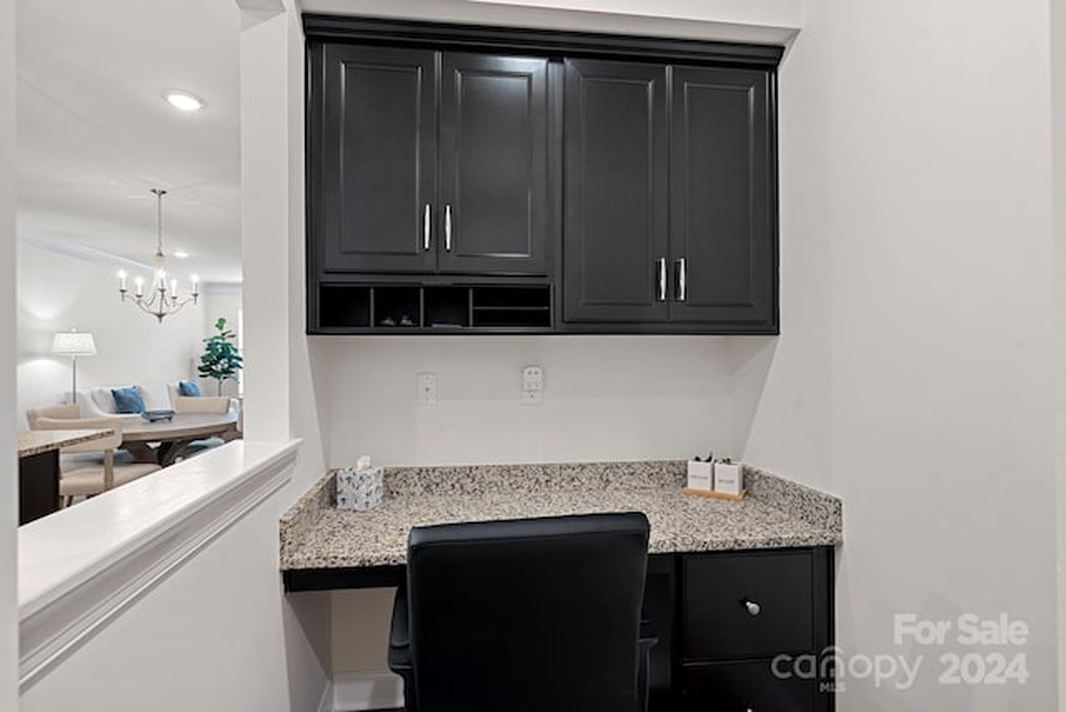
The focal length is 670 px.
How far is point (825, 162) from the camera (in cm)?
191.2
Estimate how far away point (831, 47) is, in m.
1.90
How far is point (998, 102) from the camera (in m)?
1.43
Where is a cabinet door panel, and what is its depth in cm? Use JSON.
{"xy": [613, 190], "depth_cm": 209.6}
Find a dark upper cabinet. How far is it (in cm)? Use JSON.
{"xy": [537, 182], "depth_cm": 206.4}
